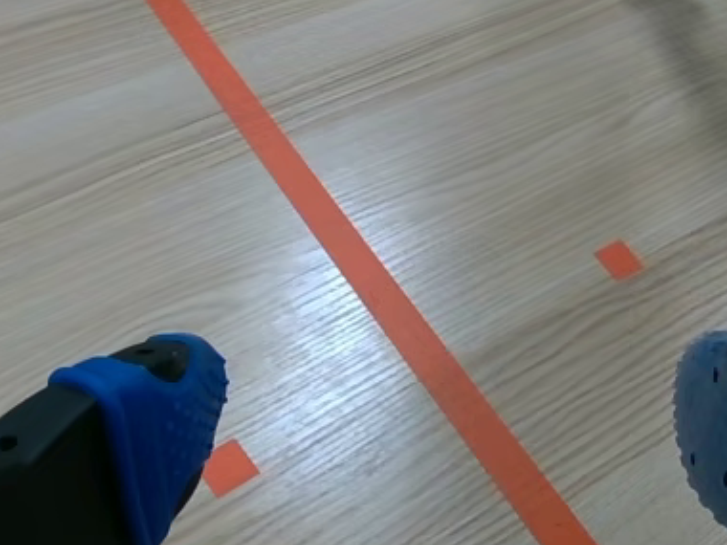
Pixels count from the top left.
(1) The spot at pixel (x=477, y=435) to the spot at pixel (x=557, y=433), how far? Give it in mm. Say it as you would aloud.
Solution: Thirty-six millimetres.
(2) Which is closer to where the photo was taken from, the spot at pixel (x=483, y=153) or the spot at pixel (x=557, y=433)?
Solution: The spot at pixel (x=557, y=433).
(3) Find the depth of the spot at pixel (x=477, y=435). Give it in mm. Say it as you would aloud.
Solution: Three hundred twenty millimetres.
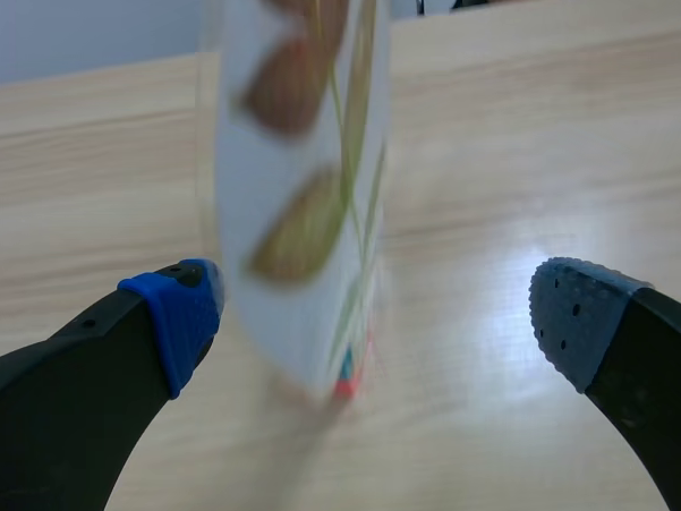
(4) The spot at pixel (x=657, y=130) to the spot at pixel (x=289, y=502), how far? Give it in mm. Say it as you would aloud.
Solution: Two hundred eighty-eight millimetres.
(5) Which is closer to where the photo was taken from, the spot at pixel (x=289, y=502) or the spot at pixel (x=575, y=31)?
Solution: The spot at pixel (x=289, y=502).
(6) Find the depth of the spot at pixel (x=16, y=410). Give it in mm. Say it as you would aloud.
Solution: Sixty-one millimetres.
